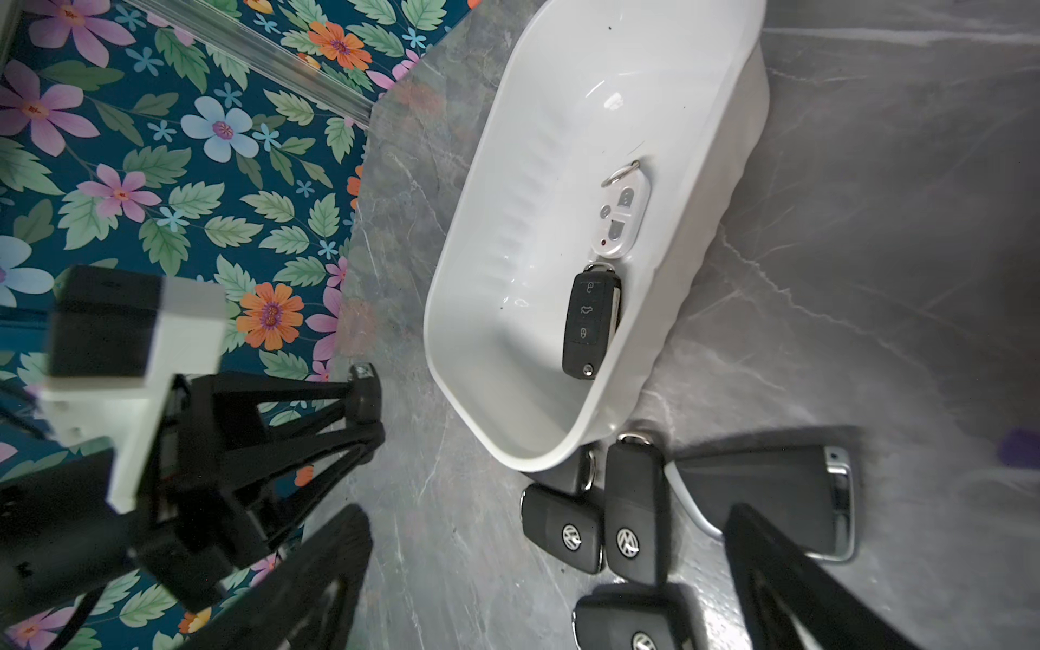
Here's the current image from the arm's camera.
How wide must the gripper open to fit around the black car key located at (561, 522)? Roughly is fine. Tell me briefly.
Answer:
About 3 cm.
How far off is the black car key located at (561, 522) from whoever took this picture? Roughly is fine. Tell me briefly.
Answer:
The camera is 21 cm from the black car key located at (561, 522).
